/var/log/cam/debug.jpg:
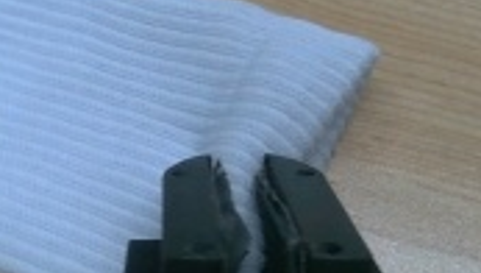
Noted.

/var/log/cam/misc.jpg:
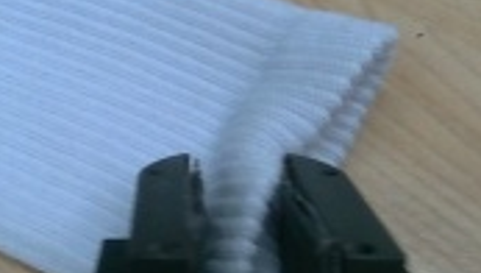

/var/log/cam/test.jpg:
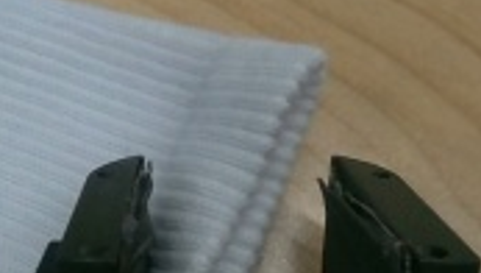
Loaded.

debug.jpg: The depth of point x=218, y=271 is 7 centimetres.
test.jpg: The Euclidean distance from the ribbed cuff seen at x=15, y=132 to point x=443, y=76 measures 9 centimetres.
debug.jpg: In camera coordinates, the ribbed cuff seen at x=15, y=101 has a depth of 13 centimetres.
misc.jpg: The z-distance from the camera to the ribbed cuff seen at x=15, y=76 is 13 centimetres.
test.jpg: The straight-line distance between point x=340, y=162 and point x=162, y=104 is 4 centimetres.
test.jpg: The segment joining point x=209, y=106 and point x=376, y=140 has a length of 4 centimetres.
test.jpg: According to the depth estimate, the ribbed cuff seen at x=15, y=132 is 12 centimetres from the camera.
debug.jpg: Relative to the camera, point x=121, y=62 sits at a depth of 12 centimetres.
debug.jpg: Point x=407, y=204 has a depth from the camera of 12 centimetres.
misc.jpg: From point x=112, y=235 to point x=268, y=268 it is 3 centimetres.
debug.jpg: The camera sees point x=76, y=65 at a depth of 13 centimetres.
